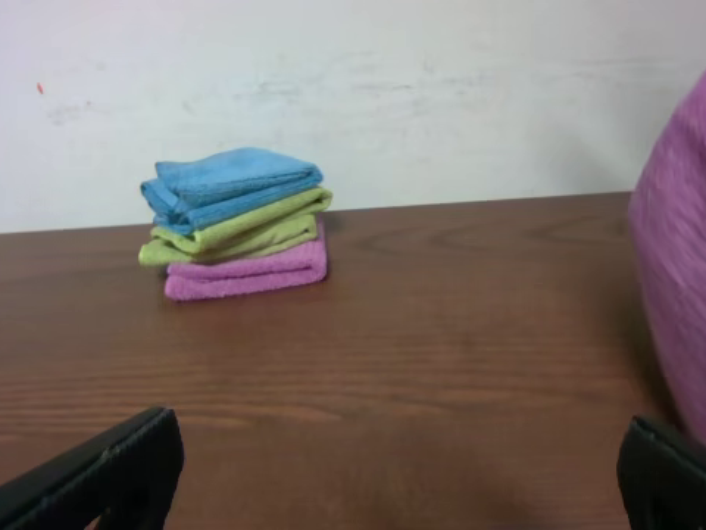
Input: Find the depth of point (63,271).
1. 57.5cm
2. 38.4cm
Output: 1.
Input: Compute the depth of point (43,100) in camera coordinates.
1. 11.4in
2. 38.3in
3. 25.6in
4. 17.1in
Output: 3.
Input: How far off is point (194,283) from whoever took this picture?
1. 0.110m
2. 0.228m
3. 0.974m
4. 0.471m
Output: 4.
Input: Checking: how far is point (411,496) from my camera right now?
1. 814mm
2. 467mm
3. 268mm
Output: 3.
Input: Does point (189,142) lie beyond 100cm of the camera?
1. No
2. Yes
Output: 1.
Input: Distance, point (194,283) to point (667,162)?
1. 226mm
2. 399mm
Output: 2.
